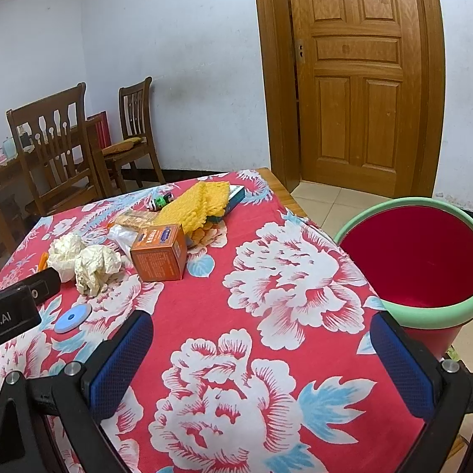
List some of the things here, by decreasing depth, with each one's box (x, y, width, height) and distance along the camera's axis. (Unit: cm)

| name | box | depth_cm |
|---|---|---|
| wooden chair | [103, 77, 62, 116] | 162.4 |
| wooden chair | [7, 82, 102, 134] | 80.2 |
| yellow cloth | [154, 181, 75, 54] | 29.0 |
| crumpled white paper | [47, 233, 39, 50] | 24.6 |
| orange cardboard box | [130, 224, 57, 58] | 24.0 |
| crumpled white paper | [75, 245, 46, 52] | 23.9 |
| blue round disc | [54, 304, 38, 30] | 21.5 |

